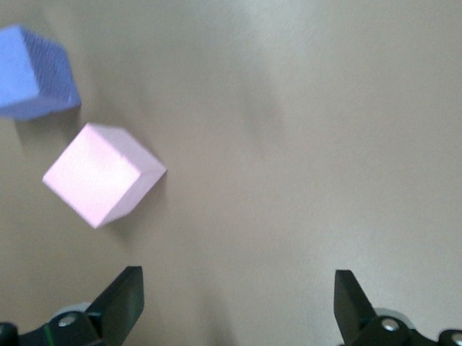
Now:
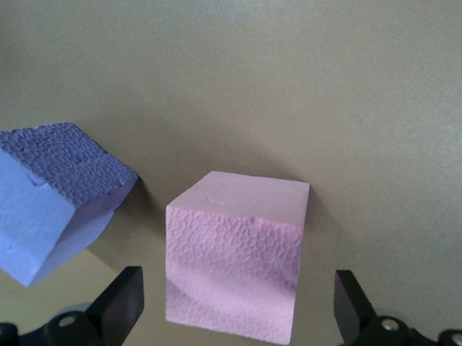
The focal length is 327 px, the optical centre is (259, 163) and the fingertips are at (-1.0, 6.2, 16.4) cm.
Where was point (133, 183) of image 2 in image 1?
[74, 105]
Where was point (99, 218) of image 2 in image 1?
[40, 110]
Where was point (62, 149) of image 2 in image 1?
[51, 61]
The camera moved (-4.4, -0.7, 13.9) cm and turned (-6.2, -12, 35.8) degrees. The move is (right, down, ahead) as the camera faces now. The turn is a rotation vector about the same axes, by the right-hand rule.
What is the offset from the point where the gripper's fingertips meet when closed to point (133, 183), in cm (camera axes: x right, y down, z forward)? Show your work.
Match in image 1: (74, 105)
Lens distortion: small, but the shift is too small to rely on once the turn is undone
Estimated depth: about 20.6 cm
Right of the camera = (x - centre x) * depth / focal length = (133 - 259) * 20.6 / 327 = -7.9 cm
Down from the camera = (y - centre y) * depth / focal length = (183 - 163) * 20.6 / 327 = 1.3 cm
Offset = (right, down, depth) - fingertips = (-7.9, 1.3, 20.6) - (-1.0, 6.2, 16.4) = (-6.9, -4.9, 4.2) cm
Would the fingertips close on that exact spot? no
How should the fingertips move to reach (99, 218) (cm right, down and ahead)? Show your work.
Match in image 1: (40, 110)
Lens distortion: small
Without the rotation = (40, 110) rotated by (6.2, 12, -35.8) degrees = (124, 188)
Disparity in y = 188 - 218 = -30 px
Pixels from centre = 188 - 163 = 25 px
Depth = (focal length * move down - pixels from centre * move ahead) / disparity = (327 * (-0.7) - 25 * 13.9) / (-30) = (-228.9 - 347.5) / (-30) = -576.4 / (-30) = 19.2 cm
Right of the camera = (x - centre x) * depth / focal length = (99 - 259) * 19.2 / 327 = -9.4 cm
Down from the camera = (y - centre y) * depth / focal length = (218 - 163) * 19.2 / 327 = 3.2 cm
Offset = (right, down, depth) - fingertips = (-9.4, 3.2, 19.2) - (-1.0, 6.2, 16.4) = (-8.4, -3.0, 2.8) cm
Would the fingertips close on that exact spot? no
